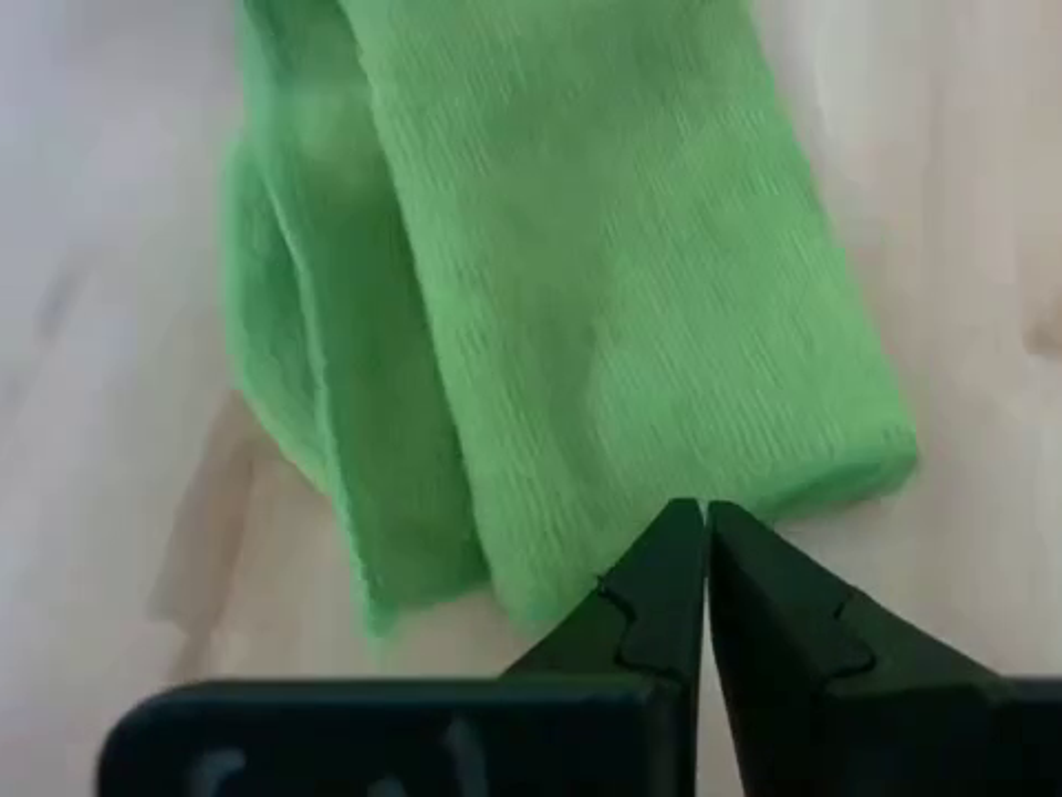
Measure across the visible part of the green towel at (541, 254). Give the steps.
Real span ~ 11.1 cm
Edges: (237, 376), (798, 152)
Apparent span = sqrt((798 - 237)**2 + (376 - 152)**2) = 604 px
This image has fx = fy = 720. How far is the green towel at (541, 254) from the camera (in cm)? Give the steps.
Depth = focal length * real span / apparent span = 720 * 11.1 / 604 = 13.2 cm
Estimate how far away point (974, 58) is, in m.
0.181
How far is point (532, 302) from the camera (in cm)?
12.2
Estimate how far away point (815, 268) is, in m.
0.134
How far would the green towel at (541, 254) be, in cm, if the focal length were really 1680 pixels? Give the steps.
Depth = focal length * real span / apparent span = 1680 * 11.1 / 604 = 30.9 cm
